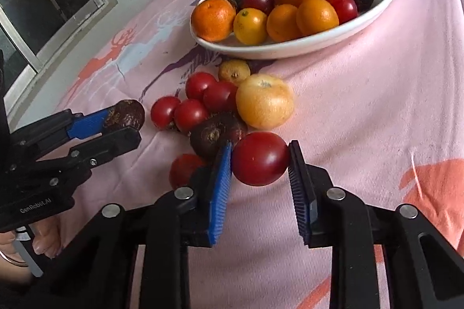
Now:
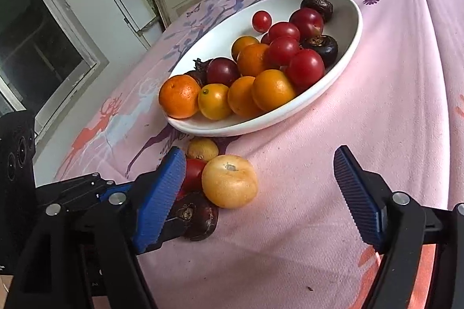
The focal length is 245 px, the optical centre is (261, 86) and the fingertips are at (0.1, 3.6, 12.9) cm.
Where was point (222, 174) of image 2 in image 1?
[260, 89]
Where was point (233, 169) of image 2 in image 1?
[270, 86]
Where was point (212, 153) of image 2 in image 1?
[245, 75]
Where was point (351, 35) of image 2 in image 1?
out of view
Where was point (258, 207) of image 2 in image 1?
[294, 128]
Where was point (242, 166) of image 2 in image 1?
[279, 84]
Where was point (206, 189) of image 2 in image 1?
[240, 107]
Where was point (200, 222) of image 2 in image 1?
[226, 144]
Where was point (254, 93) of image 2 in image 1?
[298, 16]
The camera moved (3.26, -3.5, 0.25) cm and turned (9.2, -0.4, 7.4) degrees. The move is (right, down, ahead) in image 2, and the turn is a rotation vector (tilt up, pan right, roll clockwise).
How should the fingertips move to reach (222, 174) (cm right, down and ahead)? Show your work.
In image 1: (260, 89)
Lens distortion: too large to triangulate
Depth ≈ 16.4 cm
Right of the camera ≈ -2.7 cm
Down from the camera ≈ 6.2 cm
From the fingertips = (right, down, depth) - fingertips = (-2.7, 6.2, 16.4) - (0.1, 3.6, 12.9) = (-2.8, 2.6, 3.5) cm
If I closed now, would that point be between the fingertips? no
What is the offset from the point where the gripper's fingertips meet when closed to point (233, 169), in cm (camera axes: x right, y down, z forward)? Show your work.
In image 1: (270, 86)
Lens distortion: too large to triangulate
Depth ≈ 16.7 cm
Right of the camera ≈ -2.0 cm
Down from the camera ≈ 5.9 cm
From the fingertips = (right, down, depth) - fingertips = (-2.0, 5.9, 16.7) - (0.1, 3.6, 12.9) = (-2.1, 2.3, 3.8) cm
If I closed now, would that point be between the fingertips? no
